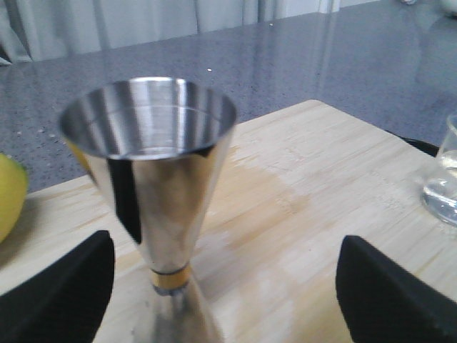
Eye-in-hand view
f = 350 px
> If something is placed just right of the jigger near column 150, row 137 in the picture, is it on the side of the jigger near column 150, row 137 that faces the lemon near column 13, row 174?
No
> If I put my fingers on the right side of the jigger near column 150, row 137, from the camera's view, are they between the jigger near column 150, row 137 and the lemon near column 13, row 174?
No
> If the camera were focused on the jigger near column 150, row 137, would switching to the lemon near column 13, row 174 mean focusing farther away?
Yes
